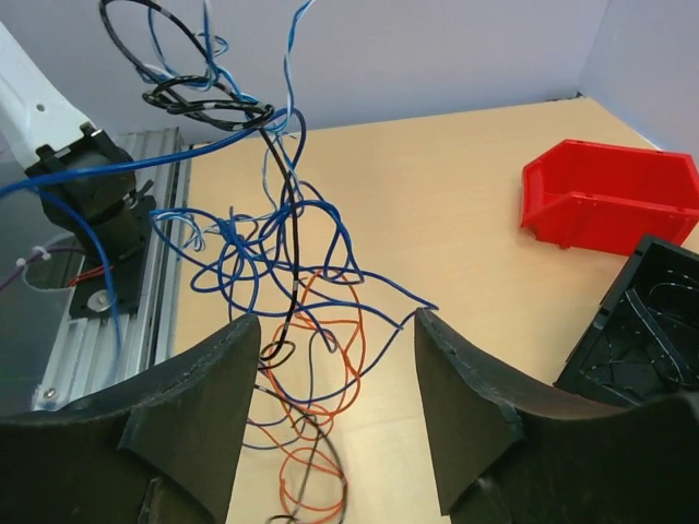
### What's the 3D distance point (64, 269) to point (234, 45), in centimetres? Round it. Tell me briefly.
The direct distance between point (64, 269) and point (234, 45) works out to 40 cm.

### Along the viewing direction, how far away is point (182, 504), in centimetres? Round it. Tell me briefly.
In this image, the depth of point (182, 504) is roughly 8 cm.

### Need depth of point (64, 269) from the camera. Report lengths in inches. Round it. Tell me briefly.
In this image, the depth of point (64, 269) is roughly 20 in.

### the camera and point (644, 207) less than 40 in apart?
yep

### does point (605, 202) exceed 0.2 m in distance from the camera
yep

